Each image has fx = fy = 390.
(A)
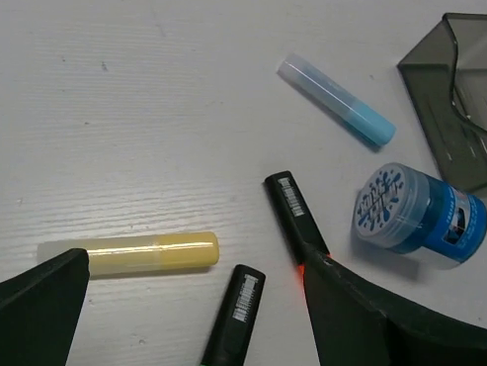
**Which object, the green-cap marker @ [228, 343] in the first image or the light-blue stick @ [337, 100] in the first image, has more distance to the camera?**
The light-blue stick.

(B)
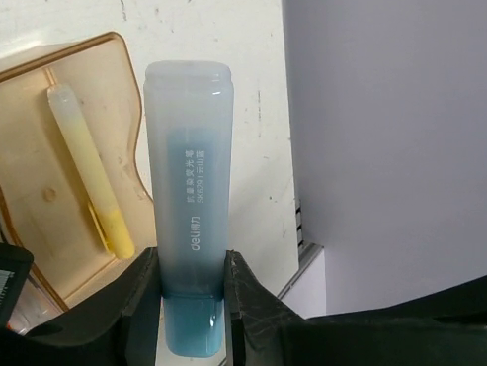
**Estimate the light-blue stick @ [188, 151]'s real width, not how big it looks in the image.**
~2.3cm.

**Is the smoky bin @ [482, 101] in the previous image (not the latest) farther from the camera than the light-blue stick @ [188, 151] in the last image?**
Yes.

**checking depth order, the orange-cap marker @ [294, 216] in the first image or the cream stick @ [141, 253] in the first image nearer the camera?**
The cream stick.

